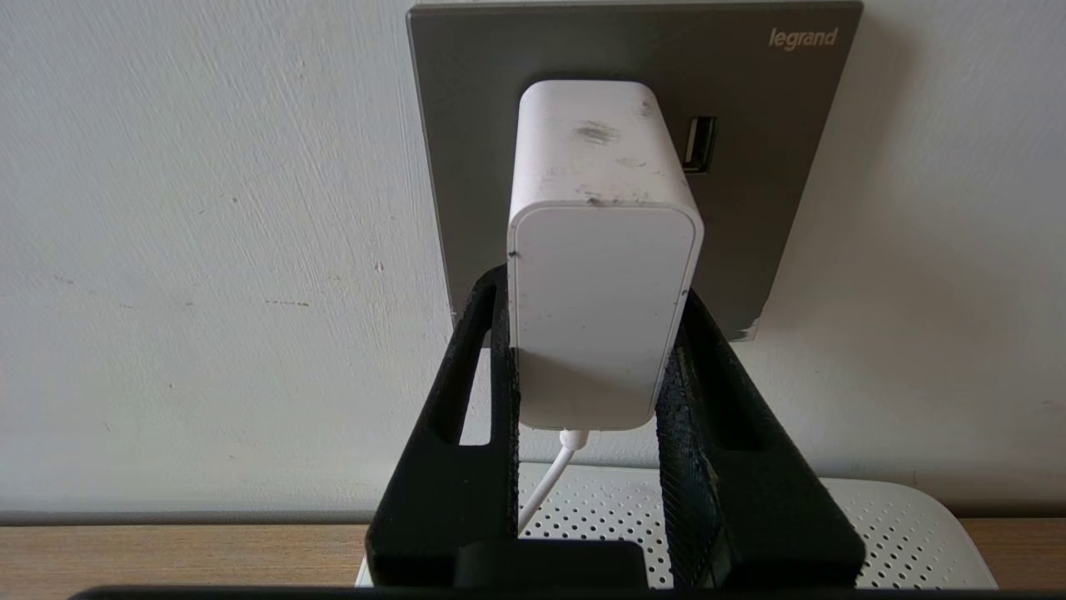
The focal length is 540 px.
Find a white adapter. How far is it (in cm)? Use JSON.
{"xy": [604, 292], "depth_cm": 9.3}
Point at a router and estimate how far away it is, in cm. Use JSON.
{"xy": [899, 533], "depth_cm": 19.5}
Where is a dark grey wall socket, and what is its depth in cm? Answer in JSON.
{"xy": [749, 209], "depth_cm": 13.8}
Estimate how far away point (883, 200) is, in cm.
14.9
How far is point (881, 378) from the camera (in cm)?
19.7
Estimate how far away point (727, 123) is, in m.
0.123
